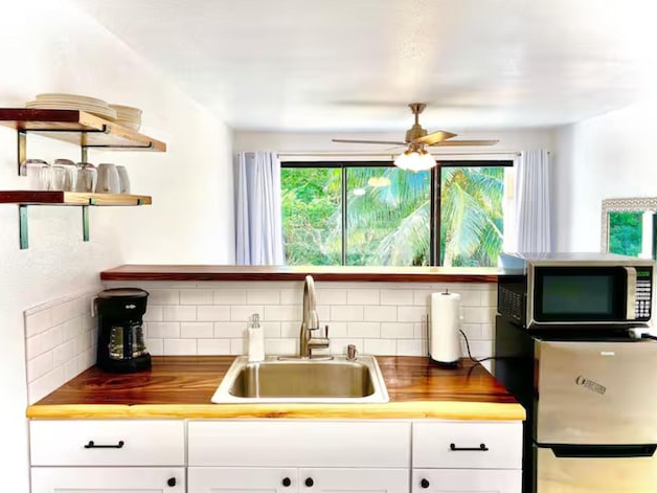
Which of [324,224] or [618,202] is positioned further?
[324,224]

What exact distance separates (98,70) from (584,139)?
4429mm

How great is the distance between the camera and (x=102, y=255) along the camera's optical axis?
213cm

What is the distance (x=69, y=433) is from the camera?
1613mm

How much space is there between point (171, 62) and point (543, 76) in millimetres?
2224

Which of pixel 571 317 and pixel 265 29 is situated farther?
pixel 265 29

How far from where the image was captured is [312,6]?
212 centimetres

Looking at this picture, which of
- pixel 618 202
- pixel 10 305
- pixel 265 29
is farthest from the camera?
pixel 618 202

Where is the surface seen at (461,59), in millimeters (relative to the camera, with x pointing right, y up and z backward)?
(722, 1014, -2877)

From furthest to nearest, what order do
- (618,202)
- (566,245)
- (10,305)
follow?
(566,245) → (618,202) → (10,305)

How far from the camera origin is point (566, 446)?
1660 millimetres

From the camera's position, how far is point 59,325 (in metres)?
1.79

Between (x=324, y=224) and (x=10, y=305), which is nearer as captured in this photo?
(x=10, y=305)

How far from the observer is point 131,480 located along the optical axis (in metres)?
1.62

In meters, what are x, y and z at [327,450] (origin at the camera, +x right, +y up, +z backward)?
(0.00, -0.62, -1.61)

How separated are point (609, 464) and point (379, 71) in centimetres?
236

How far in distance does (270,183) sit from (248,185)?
0.24m

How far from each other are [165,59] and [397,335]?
190 centimetres

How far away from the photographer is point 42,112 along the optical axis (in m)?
1.42

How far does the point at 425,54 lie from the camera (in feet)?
9.20

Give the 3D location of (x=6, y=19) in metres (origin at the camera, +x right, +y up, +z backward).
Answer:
(-0.92, 0.65, -1.52)

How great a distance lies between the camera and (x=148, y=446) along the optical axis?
5.28 feet

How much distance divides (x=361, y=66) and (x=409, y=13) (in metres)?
0.90
